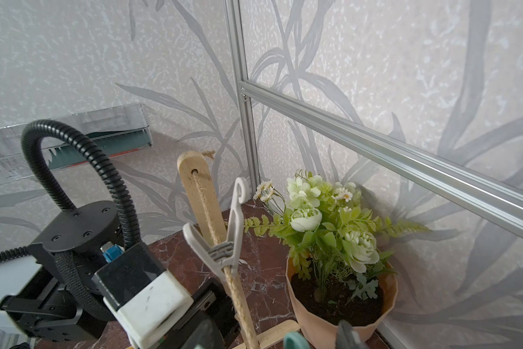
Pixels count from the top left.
**Question:** If the gripper moves 10 cm in the direction it points, is it still short of the flower pot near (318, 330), or not?
[1] Yes [2] No
**Answer:** 1

**Question:** Does reaching the flower pot mean moving the hand left or right?
[1] left [2] right
**Answer:** 2

